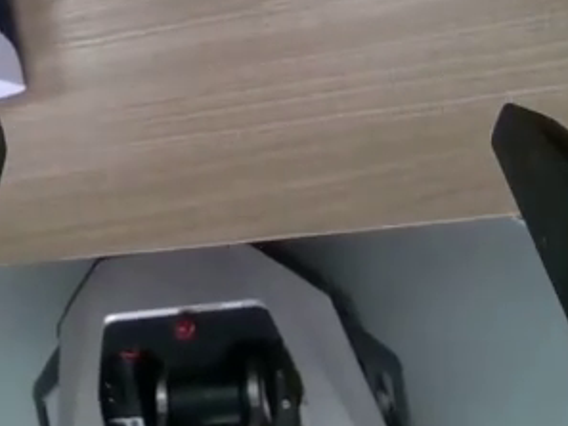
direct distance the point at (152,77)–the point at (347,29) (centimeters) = 12
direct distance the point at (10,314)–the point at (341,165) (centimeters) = 105
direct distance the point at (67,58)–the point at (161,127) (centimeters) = 8
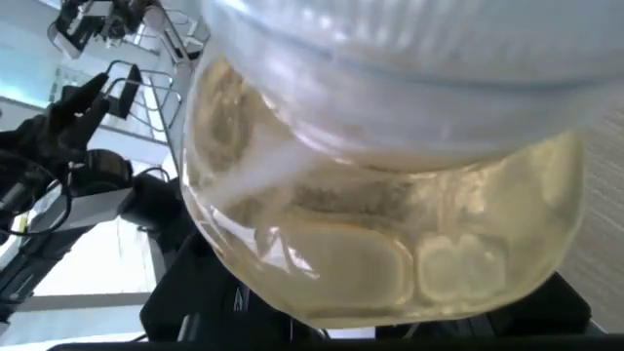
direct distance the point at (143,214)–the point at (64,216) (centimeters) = 21
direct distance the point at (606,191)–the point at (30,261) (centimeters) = 97
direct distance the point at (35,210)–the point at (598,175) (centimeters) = 91
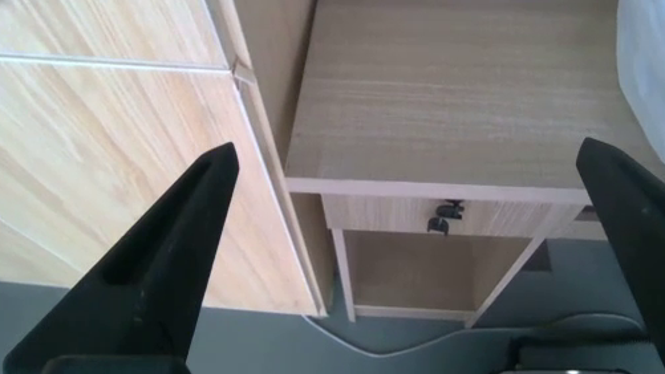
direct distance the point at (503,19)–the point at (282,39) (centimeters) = 29
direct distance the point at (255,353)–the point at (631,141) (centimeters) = 89
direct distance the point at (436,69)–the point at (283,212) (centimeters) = 26
